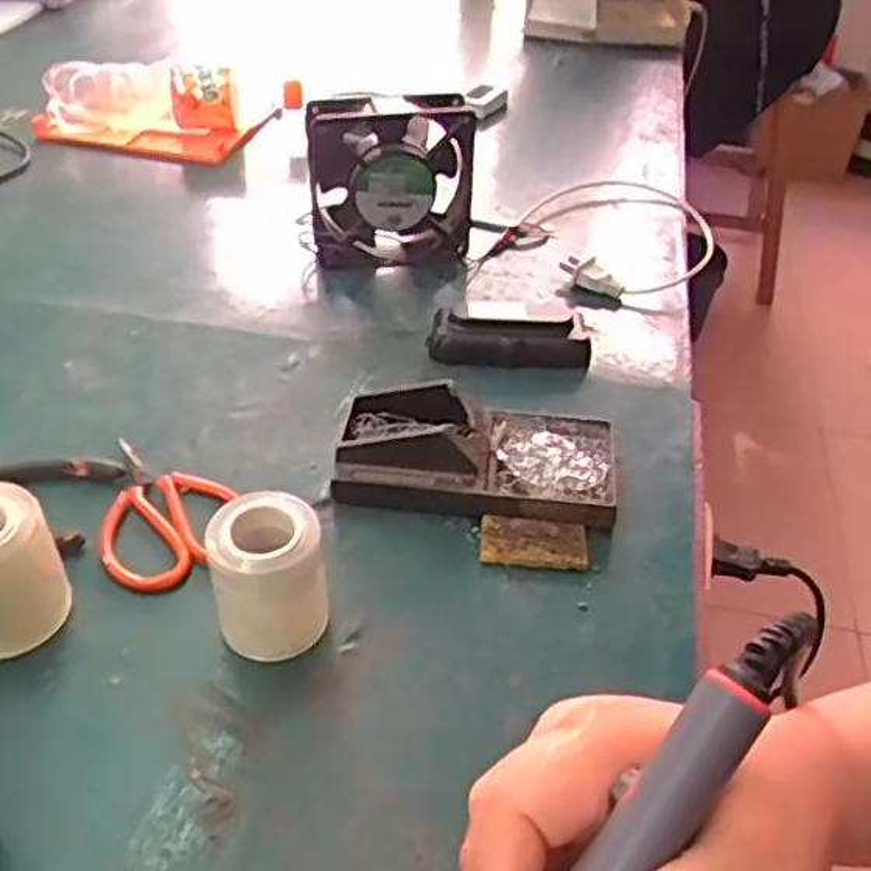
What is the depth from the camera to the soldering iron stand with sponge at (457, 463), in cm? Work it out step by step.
Edges: (335, 447), (617, 476)
True size parallel to the image plane ≈ 16.4 cm
Size in pixels = √((617 - 335)² + (476 - 447)²) = 283 px
Focal length ≈ 910 px
Depth = focal length × true size / size in pixels = 910 × 16.4 / 283 = 52.7 cm
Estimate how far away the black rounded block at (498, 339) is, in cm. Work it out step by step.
Edges: (426, 337), (591, 344)
True size parallel to the image plane ≈ 11.3 cm
Size in pixels = √((591 - 426)² + (344 - 337)²) = 165 px
Depth = focal length × true size / size in pixels = 910 × 11.3 / 165 = 62.3 cm
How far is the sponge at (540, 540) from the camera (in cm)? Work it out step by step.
Edges: (479, 538), (588, 550)
True size parallel to the image plane ≈ 6.0 cm
Size in pixels = √((588 - 479)² + (550 - 538)²) = 110 px
Depth = focal length × true size / size in pixels = 910 × 6.0 / 110 = 49.6 cm
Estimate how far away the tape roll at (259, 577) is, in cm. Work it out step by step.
Edges: (266, 491), (266, 662)
True size parallel to the image plane ≈ 8.1 cm
Size in pixels = 662 - 491 = 171 px
Depth = focal length × true size / size in pixels = 910 × 8.1 / 171 = 43.1 cm
